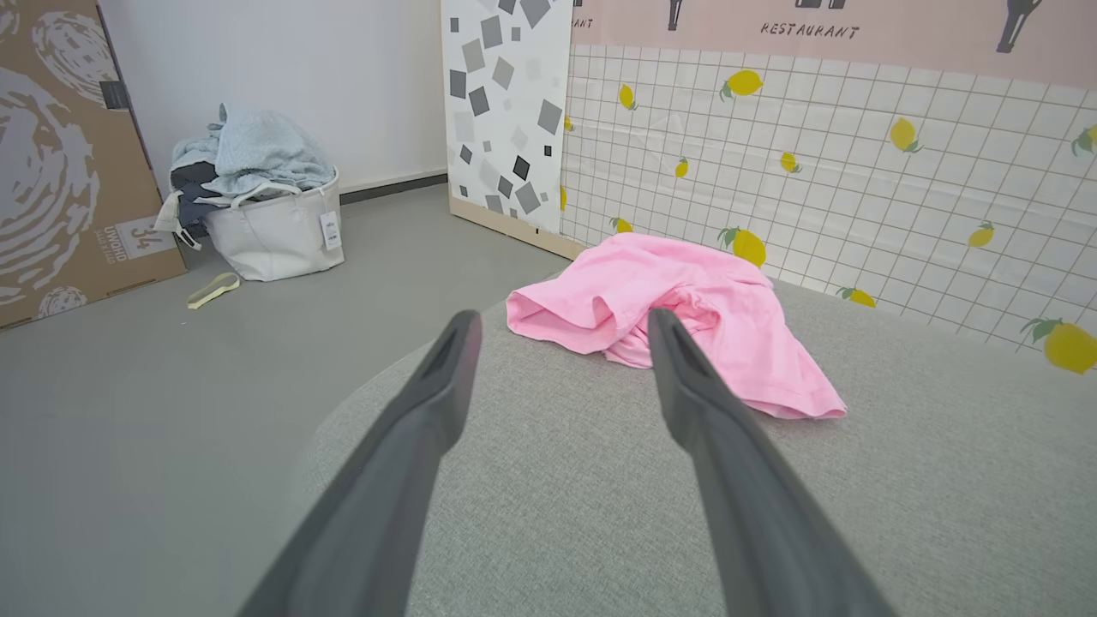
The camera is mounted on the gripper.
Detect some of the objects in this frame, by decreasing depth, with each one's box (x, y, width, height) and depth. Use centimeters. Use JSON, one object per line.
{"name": "beige strap", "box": [187, 273, 54, 36], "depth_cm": 124.6}
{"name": "white patterned panel", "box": [441, 0, 130, 232], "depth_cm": 122.6}
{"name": "white fabric basket", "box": [205, 171, 140, 110], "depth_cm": 116.6}
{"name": "dark blue garment", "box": [177, 183, 44, 43], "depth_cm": 108.6}
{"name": "light blue garment", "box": [171, 105, 164, 92], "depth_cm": 106.5}
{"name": "white patterned panel", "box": [561, 45, 536, 310], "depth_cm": 70.7}
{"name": "pink cloth", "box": [507, 233, 339, 186], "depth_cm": 33.3}

